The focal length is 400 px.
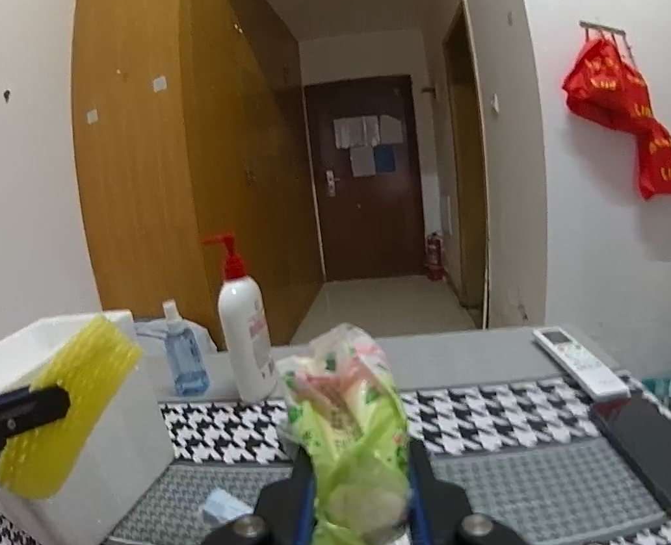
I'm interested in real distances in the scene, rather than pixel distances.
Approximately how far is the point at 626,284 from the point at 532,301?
0.391m

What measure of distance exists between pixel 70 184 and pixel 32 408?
5.690 feet

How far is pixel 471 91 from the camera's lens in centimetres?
246.7

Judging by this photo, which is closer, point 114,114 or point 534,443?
point 534,443

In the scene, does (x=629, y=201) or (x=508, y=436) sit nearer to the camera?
(x=508, y=436)

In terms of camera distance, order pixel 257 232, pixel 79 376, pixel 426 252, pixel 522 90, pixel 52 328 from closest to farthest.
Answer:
pixel 79 376 < pixel 52 328 < pixel 522 90 < pixel 257 232 < pixel 426 252

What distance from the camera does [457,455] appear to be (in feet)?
1.031

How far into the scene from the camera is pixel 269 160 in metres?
2.522

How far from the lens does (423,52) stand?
351.9cm

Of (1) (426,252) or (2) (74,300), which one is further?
(1) (426,252)

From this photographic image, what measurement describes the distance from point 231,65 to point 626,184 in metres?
1.906

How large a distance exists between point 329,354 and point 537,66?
140.6 centimetres

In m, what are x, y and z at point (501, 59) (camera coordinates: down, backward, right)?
(-0.958, -1.440, 0.678)

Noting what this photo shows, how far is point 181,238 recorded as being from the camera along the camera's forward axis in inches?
59.37

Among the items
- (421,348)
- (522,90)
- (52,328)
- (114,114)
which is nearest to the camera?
(52,328)

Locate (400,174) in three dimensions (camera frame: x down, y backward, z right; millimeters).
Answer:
(-981, -3820, 617)

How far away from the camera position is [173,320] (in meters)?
0.483

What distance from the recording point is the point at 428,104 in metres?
3.629

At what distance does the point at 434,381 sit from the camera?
451mm

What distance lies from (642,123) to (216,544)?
152.2 centimetres

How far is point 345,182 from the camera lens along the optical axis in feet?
12.795

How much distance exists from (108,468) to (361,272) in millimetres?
3836

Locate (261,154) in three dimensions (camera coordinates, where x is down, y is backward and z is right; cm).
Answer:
(-73.8, -235.9, -45.3)
